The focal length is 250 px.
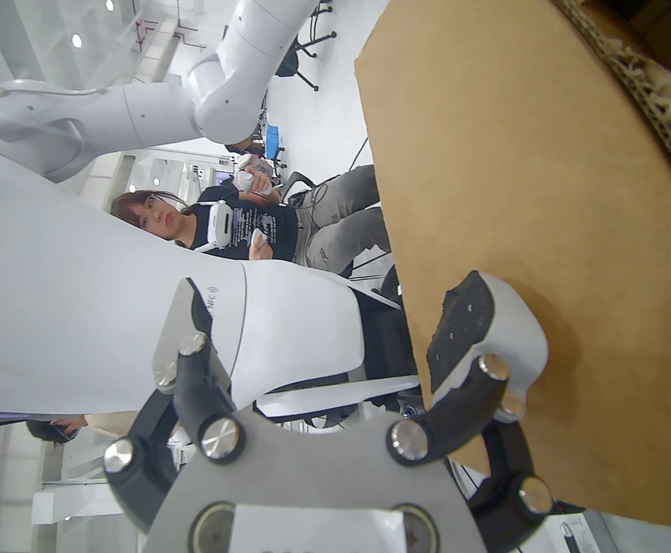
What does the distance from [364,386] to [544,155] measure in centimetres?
41.8

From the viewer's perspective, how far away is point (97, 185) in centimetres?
370.2

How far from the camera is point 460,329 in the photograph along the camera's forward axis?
84 mm

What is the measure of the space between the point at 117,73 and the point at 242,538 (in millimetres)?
6768

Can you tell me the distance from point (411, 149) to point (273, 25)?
27.5 cm

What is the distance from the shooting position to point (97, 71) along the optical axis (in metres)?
3.878

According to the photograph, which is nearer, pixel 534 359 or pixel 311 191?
pixel 534 359

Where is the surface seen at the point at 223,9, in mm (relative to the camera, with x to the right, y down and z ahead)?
(-1848, -4615, 4022)

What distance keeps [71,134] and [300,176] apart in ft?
2.828

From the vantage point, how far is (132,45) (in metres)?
4.224

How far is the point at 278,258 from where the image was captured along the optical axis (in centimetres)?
102.6

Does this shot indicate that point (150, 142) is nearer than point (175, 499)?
No

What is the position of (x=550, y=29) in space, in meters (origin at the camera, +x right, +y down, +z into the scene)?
(0.082, -0.089, 0.079)

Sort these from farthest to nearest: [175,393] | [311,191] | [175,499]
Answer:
[311,191]
[175,393]
[175,499]

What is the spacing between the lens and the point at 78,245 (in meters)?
0.233

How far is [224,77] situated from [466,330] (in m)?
0.442

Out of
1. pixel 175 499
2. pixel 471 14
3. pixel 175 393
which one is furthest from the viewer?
pixel 471 14

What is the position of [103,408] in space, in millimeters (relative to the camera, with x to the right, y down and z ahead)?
(-237, 145, 247)

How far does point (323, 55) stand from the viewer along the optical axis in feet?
8.162

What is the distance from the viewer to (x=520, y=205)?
0.098m

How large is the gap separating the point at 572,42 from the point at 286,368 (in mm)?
346

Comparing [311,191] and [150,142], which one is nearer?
[150,142]

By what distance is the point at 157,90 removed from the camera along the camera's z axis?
0.357 metres
